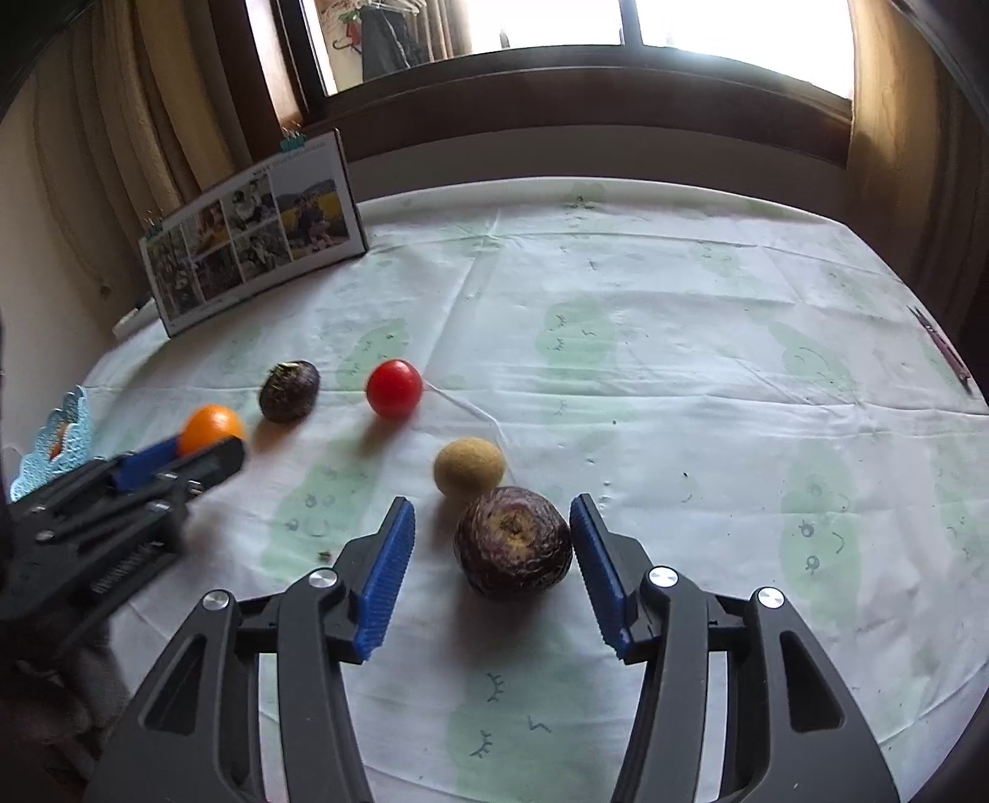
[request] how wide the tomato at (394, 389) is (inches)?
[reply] 1.2 in
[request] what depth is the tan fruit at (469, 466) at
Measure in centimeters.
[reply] 13.8 cm
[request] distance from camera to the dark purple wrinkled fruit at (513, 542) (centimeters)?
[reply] 10.7 cm
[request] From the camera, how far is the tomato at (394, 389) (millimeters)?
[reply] 176 mm
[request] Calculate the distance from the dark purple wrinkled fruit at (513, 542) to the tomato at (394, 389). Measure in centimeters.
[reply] 10.0 cm
